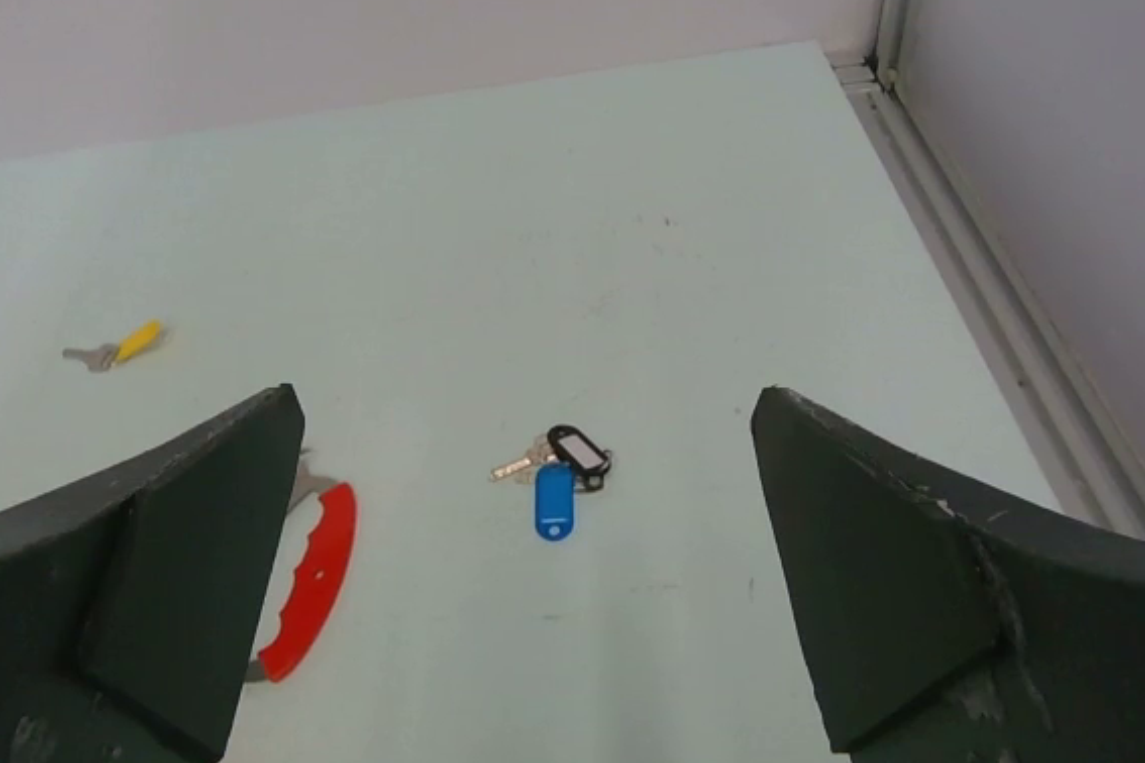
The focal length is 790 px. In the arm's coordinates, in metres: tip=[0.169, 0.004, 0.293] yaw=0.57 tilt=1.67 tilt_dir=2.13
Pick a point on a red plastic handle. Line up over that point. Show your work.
Red plastic handle: pixel (318, 578)
Going straight down, the gripper lands: below the picture
Gap right in the picture ≈ -0.170 m
Gap up in the picture ≈ 0.114 m
Picture right, in the arm's axes = (cos(yaw), sin(yaw)) = (cos(0.57), sin(0.57)) = (0.842, 0.540)
Picture up, in the arm's axes = (-sin(yaw), cos(yaw)) = (-0.540, 0.842)
Move = gap right × picture right + gap up × picture up = -0.170 × (0.842, 0.540) + 0.114 × (-0.540, 0.842) = (-0.205, 0.004) m
New position = tip + move = (0.169, 0.004) + (-0.205, 0.004) = (-0.036, 0.008) m
Distance to move = √((-0.205)² + 0.004²) = 0.205 m
Lined up before moving (within 0.02 m)? 0.205 ≥ 0.02, so no
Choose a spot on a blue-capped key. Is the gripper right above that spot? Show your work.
Blue-capped key: pixel (556, 507)
Going straight down, the gripper lands: below the picture
Gap right in the picture ≈ -0.033 m
Gap up in the picture ≈ 0.145 m
Picture right, in the arm's axes = (cos(yaw), sin(yaw)) = (cos(0.57), sin(0.57)) = (0.842, 0.540)
Picture up, in the arm's axes = (-sin(yaw), cos(yaw)) = (-0.540, 0.842)
Move = gap right × picture right + gap up × picture up = -0.033 × (0.842, 0.540) + 0.145 × (-0.540, 0.842) = (-0.106, 0.104) m
New position = tip + move = (0.169, 0.004) + (-0.106, 0.104) = (0.063, 0.108) m
Distance to move = √((-0.106)² + 0.104²) = 0.148 m
Lined up (within 0.02 m)? 0.148 ≥ 0.02, so no
